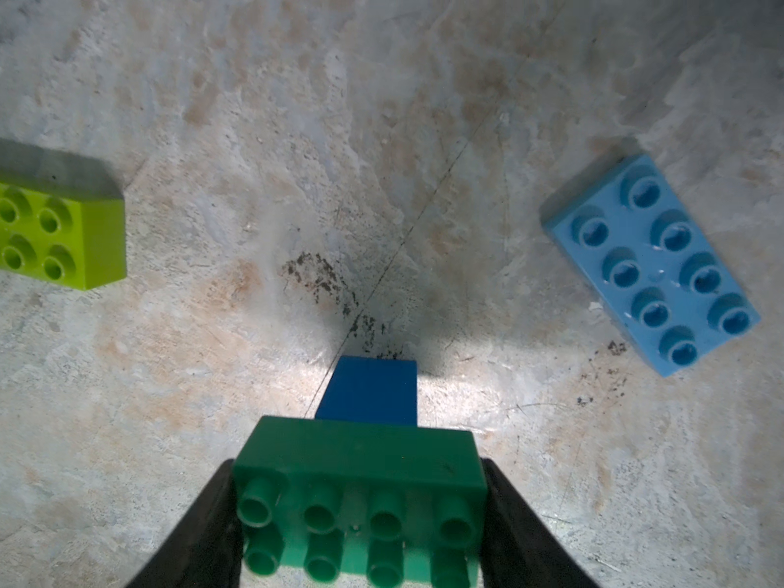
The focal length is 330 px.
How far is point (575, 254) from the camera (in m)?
0.106
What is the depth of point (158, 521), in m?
0.180
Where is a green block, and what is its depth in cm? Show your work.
Pixel: (361, 499)
Opposite edges: (237, 495), (483, 513)
Size in the image = sqrt((483 - 237)**2 + (513 - 495)**2) = 247 px
Actual size ~ 5.7 cm
Distance from the camera = focal length * actual size / size in the image = 330 * 5.7 / 247 = 7.6 cm
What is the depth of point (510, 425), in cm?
13.6
